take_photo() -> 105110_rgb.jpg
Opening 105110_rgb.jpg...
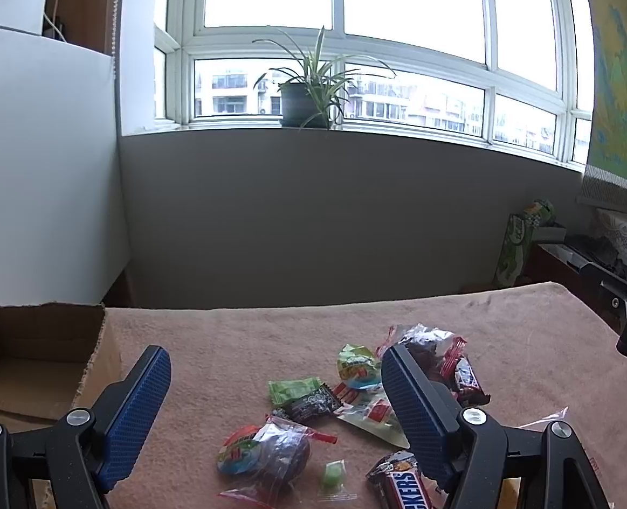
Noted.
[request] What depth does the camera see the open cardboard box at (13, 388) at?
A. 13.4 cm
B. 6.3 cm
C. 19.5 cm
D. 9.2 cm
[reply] C.
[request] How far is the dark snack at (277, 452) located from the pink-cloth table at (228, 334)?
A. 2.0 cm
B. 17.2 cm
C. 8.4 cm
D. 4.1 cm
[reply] B.
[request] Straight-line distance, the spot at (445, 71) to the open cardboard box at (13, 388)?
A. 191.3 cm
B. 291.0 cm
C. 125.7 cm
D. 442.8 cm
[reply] A.
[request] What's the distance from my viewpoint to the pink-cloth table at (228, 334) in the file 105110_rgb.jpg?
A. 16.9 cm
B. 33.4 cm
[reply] B.
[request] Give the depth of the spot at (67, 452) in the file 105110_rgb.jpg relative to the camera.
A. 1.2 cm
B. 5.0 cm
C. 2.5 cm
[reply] B.
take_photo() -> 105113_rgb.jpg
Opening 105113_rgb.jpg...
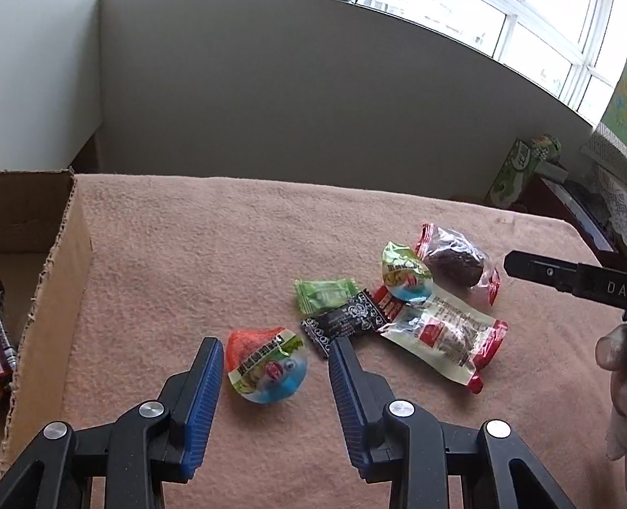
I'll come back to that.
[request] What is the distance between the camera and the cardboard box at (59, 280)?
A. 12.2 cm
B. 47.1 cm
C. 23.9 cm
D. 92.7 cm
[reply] A.
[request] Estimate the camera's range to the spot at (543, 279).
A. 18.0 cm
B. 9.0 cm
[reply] A.
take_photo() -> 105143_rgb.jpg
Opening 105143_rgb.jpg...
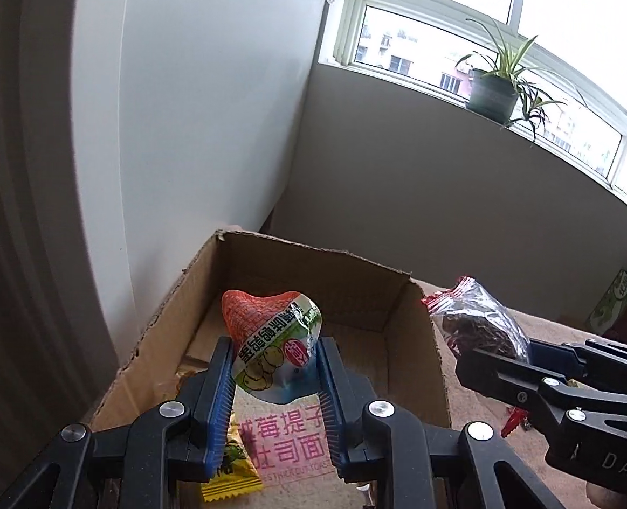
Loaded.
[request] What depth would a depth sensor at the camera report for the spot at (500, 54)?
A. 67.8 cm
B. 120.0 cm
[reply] A.
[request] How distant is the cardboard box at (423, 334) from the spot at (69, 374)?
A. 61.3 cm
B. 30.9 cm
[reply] B.
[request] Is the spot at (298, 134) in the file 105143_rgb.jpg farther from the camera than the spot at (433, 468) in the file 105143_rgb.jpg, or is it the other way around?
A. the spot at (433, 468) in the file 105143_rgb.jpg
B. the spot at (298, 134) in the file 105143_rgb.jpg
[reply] B.
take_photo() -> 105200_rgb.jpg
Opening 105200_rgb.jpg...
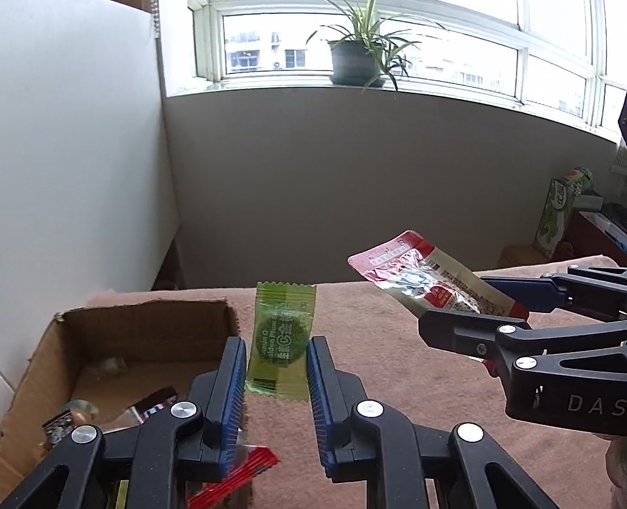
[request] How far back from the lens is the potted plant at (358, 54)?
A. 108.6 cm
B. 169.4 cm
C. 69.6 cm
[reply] C.
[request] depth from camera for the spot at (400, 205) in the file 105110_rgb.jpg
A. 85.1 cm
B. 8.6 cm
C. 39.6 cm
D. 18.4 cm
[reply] A.
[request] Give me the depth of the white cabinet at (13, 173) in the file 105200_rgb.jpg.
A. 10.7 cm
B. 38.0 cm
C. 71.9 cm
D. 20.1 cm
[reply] D.
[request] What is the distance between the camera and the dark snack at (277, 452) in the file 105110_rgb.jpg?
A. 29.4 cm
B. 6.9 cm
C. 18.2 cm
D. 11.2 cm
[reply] C.
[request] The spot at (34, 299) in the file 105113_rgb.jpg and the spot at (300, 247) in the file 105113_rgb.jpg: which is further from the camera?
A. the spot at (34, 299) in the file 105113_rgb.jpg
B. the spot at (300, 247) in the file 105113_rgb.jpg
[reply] B.
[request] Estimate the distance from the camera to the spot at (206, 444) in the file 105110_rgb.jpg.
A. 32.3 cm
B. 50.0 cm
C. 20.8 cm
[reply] C.
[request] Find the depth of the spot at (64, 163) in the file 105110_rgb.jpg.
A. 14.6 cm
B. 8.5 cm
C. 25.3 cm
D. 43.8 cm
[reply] D.
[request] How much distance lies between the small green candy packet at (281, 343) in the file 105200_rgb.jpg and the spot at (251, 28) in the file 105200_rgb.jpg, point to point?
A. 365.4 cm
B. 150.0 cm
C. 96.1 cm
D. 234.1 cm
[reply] B.
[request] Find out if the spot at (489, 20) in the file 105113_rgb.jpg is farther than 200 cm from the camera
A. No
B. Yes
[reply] A.
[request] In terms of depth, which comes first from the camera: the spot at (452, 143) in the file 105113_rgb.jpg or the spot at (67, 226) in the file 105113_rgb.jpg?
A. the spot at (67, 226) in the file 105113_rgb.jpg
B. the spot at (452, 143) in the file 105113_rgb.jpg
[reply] A.
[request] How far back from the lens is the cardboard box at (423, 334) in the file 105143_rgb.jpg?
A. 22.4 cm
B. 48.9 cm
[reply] A.
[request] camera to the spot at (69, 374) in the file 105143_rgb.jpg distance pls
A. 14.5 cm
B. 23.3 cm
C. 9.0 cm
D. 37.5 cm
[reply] B.
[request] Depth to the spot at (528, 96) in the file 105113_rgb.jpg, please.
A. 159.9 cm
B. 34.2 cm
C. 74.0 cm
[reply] C.
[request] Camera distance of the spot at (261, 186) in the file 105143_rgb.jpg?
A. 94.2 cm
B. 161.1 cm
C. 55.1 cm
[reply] C.
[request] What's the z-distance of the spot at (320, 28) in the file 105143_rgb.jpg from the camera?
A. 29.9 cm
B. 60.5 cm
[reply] B.
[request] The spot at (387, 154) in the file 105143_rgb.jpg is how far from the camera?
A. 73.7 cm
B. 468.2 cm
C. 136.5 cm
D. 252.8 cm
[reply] A.
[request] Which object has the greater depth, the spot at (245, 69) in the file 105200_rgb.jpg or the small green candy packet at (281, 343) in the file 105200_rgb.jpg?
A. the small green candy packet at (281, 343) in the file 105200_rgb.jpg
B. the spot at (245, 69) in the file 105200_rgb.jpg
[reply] B.
